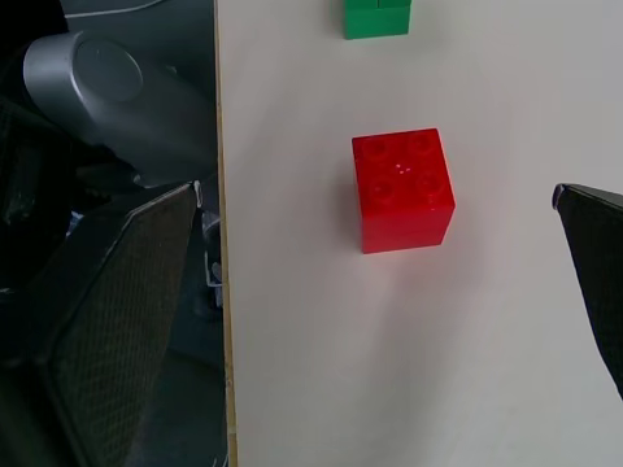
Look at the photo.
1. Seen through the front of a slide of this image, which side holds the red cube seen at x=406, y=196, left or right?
right
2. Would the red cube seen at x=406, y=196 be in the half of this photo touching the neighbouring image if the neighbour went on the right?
yes
